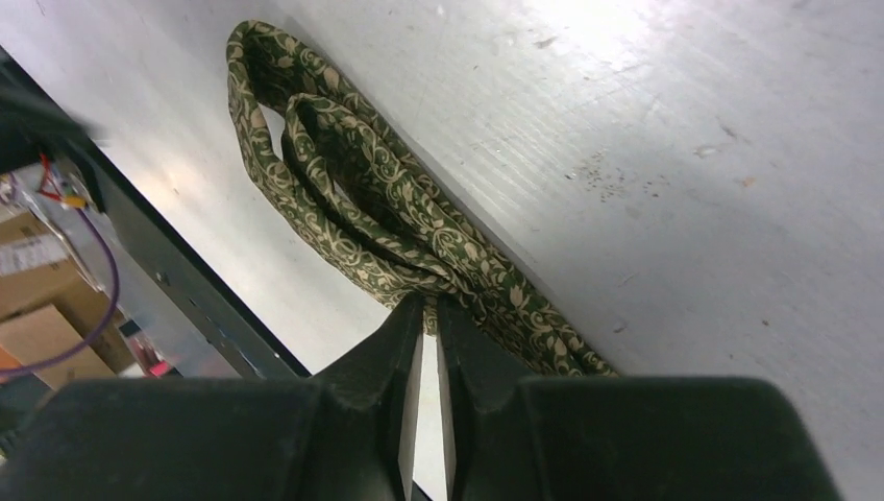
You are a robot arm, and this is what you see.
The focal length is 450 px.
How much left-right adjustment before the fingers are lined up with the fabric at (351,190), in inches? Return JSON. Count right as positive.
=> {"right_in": -1.0}
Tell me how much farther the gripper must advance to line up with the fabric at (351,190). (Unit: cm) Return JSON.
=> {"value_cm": 2.6}
